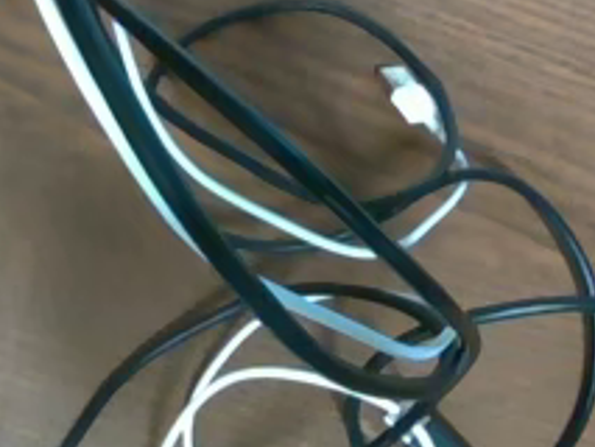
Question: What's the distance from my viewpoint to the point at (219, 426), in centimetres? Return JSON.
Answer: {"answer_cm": 31.2}

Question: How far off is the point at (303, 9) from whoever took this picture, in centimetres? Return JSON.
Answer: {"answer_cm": 36.3}

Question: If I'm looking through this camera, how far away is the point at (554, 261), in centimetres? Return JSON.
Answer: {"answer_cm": 36.3}

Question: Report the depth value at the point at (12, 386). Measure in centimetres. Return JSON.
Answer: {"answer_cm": 29.7}

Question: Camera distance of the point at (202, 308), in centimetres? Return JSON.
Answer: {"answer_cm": 32.2}

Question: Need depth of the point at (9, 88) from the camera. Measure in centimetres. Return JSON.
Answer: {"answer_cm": 32.5}

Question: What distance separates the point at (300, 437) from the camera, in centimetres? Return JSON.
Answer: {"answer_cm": 31.9}

